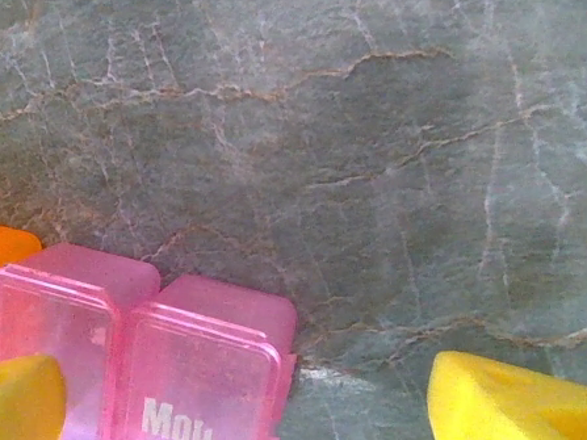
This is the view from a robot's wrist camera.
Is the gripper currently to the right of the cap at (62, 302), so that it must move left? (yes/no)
yes
